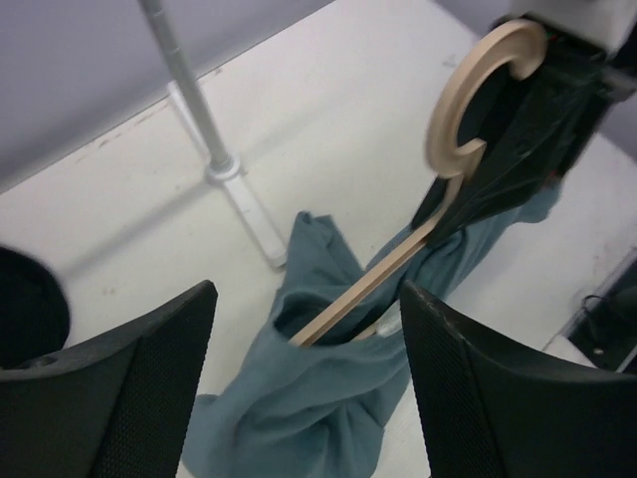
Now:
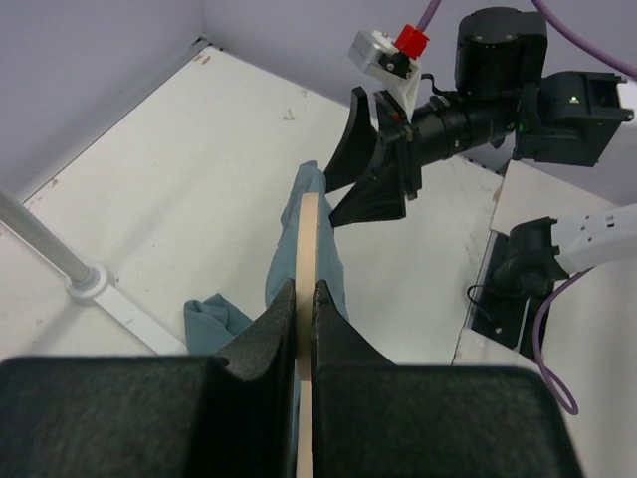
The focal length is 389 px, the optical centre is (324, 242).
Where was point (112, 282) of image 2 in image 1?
[242, 173]
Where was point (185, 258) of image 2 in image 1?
[308, 172]
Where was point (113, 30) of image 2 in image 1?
out of view
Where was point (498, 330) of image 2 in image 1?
[597, 351]
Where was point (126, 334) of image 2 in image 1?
[241, 221]
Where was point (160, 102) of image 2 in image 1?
[328, 17]
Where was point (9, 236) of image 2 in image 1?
[173, 108]
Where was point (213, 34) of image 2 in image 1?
out of view
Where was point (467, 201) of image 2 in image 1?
[617, 208]
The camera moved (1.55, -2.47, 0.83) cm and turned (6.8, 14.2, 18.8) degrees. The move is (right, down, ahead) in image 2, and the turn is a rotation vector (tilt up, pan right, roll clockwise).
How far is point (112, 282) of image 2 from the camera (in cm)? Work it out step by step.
In image 1: (242, 173)
Lens distortion: small
Corrected for the turn = (242, 173) rotated by (-6.8, -14.2, -18.8) degrees = (124, 264)
Shift in y = 264 - 282 = -18 px
Pixels from centre = 264 - 242 = 22 px
Depth = (focal length · move down - pixels from centre · move ahead) / shift = (389 · (-2.47) - 22 · 0.83) / (-18) = (-960.83 - 18.26) / (-18) = -979.09 / (-18) = 54.4 cm
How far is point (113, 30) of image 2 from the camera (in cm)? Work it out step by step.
In image 1: out of view, so can't triangulate
Depth ≈ 66.3 cm
